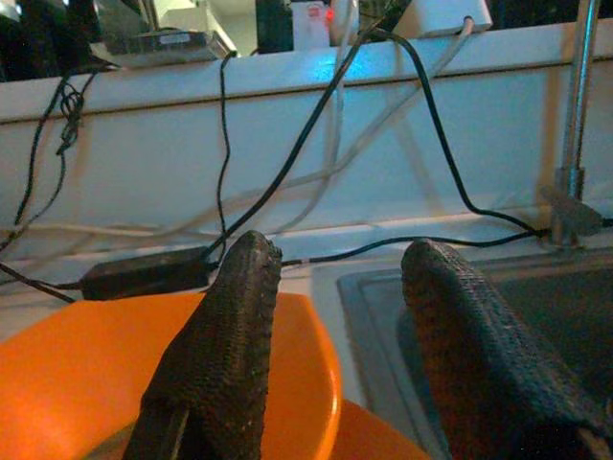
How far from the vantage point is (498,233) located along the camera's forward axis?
46.3 cm

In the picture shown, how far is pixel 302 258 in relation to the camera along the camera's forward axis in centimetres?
47.0

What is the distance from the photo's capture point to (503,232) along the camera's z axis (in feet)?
1.520

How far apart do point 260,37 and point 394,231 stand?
0.931 feet

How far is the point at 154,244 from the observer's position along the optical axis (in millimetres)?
463

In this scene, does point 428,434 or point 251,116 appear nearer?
point 428,434

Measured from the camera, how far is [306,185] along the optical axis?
1.519 ft

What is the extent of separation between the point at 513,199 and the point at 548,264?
0.097m

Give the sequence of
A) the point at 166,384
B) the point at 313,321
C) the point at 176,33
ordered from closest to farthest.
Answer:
the point at 166,384 → the point at 313,321 → the point at 176,33

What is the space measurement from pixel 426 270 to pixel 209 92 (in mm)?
385

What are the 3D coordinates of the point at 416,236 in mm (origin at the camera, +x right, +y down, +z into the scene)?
(127, 7, 471)

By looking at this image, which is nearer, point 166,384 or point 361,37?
point 166,384

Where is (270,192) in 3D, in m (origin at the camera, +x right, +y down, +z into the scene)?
(-0.040, -0.037, 0.382)

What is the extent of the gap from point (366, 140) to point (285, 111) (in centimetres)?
9.8

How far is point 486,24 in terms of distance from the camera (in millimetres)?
379

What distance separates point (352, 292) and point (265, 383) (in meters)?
0.317

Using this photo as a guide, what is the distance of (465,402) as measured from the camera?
63 millimetres

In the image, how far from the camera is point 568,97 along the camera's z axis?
39.7 centimetres

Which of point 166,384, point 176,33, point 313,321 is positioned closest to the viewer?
point 166,384

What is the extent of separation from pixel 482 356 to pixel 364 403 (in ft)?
0.645

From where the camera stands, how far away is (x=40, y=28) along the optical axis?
448mm

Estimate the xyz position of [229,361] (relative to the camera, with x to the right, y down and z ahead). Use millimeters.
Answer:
(-13, 21, 61)
